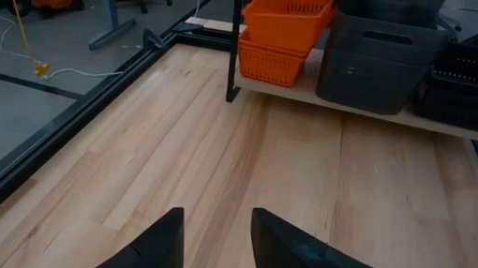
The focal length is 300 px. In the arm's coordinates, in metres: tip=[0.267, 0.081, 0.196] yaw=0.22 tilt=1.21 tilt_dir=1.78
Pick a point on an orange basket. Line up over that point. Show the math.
Orange basket: at (271, 65)
Going straight down, the gripper lands: below the image
Error right in the image: about 0.111 m
Error up in the image: about 0.406 m
Image right, in the arm's axes = (cos(yaw), sin(yaw)) = (cos(0.22), sin(0.22)) = (0.976, 0.218)
Image up, in the arm's axes = (-sin(yaw), cos(yaw)) = (-0.218, 0.976)
Move = error right * image right + error up * image up = 0.111 * (0.976, 0.218) + 0.406 * (-0.218, 0.976) = (0.020, 0.420) m
New position = tip + move = (0.267, 0.081) + (0.020, 0.420) = (0.287, 0.501) m
Length of the move = sqrt(0.020^2 + 0.420^2) = 0.420 m
Lined up already (within 0.02 m)? 0.420 >= 0.02, so no
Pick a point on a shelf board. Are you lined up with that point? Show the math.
Shelf board: at (302, 92)
Going straight down, the gripper lands: below the image
Error right in the image: about 0.164 m
Error up in the image: about 0.386 m
Image right, in the arm's axes = (cos(yaw), sin(yaw)) = (cos(0.22), sin(0.22)) = (0.976, 0.218)
Image up, in the arm's axes = (-sin(yaw), cos(yaw)) = (-0.218, 0.976)
Move = error right * image right + error up * image up = 0.164 * (0.976, 0.218) + 0.386 * (-0.218, 0.976) = (0.076, 0.412) m
New position = tip + move = (0.267, 0.081) + (0.076, 0.412) = (0.343, 0.493) m
Length of the move = sqrt(0.076^2 + 0.412^2) = 0.419 m
Lined up (within 0.02 m)? 0.419 >= 0.02, so no
